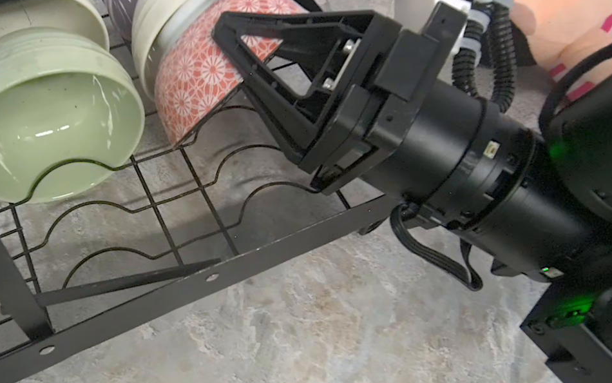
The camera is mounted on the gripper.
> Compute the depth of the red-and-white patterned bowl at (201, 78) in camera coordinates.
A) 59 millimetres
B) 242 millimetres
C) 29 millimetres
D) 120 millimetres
B
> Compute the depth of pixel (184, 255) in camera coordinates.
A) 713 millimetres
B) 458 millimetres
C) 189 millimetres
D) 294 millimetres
D
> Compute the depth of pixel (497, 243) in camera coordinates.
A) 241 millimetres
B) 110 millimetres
A
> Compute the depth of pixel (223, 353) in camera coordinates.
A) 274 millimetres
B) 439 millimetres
A
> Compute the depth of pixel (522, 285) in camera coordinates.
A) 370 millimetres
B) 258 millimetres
A
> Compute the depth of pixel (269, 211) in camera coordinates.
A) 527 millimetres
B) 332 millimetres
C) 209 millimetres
B
